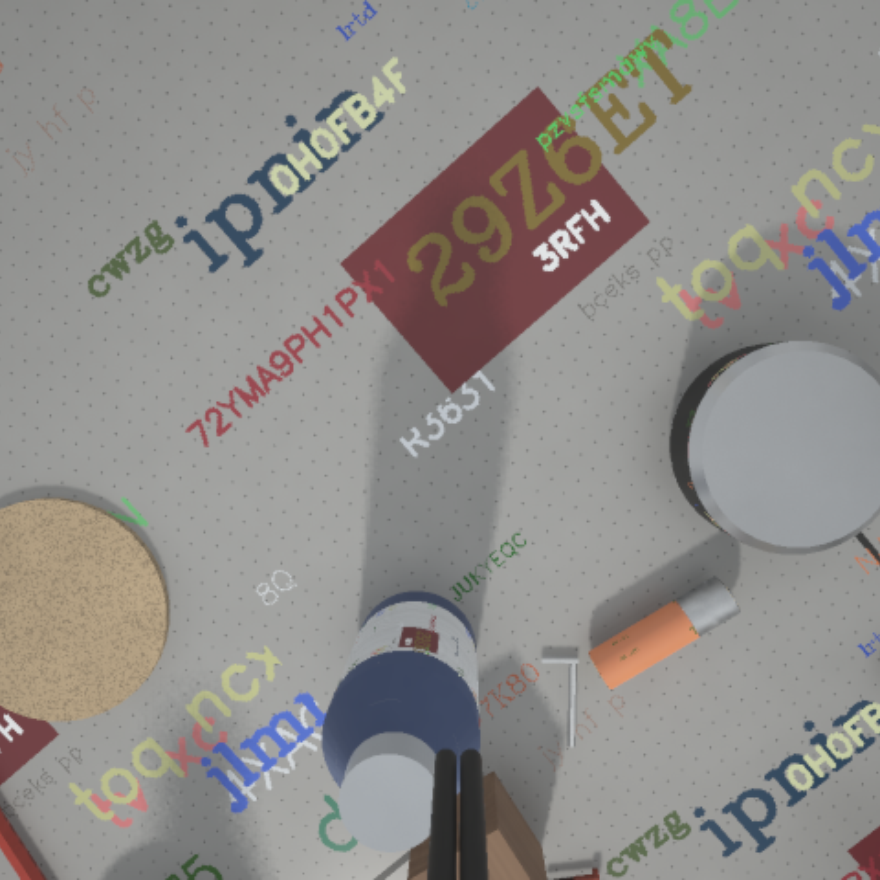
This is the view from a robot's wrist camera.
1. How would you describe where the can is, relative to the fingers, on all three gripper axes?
right 12.8 cm, up 6.5 cm and forward 13.2 cm
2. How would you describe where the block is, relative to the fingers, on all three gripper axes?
right 1.8 cm, down 9.2 cm and forward 12.6 cm
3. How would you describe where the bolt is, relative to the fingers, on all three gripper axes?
right 5.7 cm, down 13.6 cm and forward 16.5 cm
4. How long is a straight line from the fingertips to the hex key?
17.9 cm
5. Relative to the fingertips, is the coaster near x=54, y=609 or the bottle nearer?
the bottle
